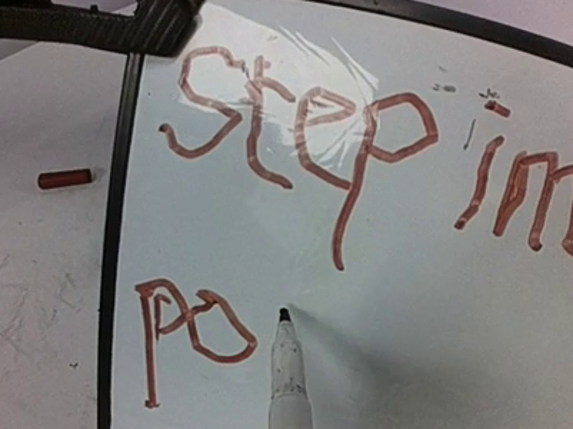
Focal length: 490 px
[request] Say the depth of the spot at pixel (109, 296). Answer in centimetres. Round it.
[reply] around 16cm
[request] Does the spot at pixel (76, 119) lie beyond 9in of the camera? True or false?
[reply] true
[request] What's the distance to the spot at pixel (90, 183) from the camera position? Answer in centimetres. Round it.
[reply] around 36cm
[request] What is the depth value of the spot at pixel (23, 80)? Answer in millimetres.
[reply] around 473mm
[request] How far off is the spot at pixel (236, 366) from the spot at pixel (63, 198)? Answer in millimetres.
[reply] around 255mm
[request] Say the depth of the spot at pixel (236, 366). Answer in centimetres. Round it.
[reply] around 15cm
